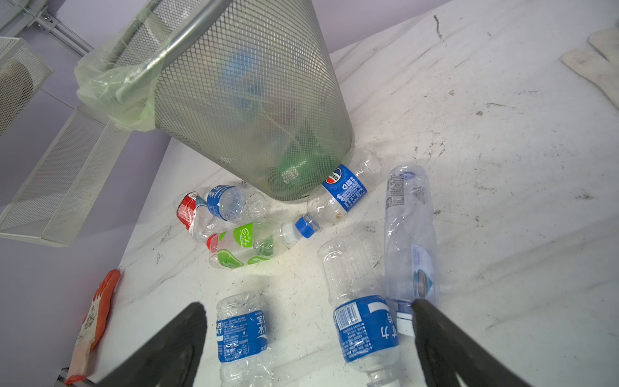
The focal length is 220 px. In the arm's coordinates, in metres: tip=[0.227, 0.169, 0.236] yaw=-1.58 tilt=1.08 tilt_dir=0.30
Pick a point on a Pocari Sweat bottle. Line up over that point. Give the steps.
Pocari Sweat bottle: at (364, 323)
Going straight down, the gripper lands at: (387, 317)
Error right in the image ≈ -0.021 m
Error up in the image ≈ -0.005 m
Image right, in the arm's axes = (cos(yaw), sin(yaw)) = (cos(-1.58), sin(-1.58)) = (-0.009, -1.000)
Image up, in the arm's axes = (-sin(yaw), cos(yaw)) = (1.000, -0.009)
Move = error right · image right + error up · image up = -0.021 · (-0.009, -1.000) + (-0.005) · (1.000, -0.009) = (-0.005, 0.021) m
New position = tip + move = (0.227, 0.169) + (-0.005, 0.021) = (0.222, 0.190) m
Distance to move = √((-0.005)² + 0.021²) = 0.022 m
Lined up to begin with (within 0.02 m)? 0.022 ≥ 0.02, so no
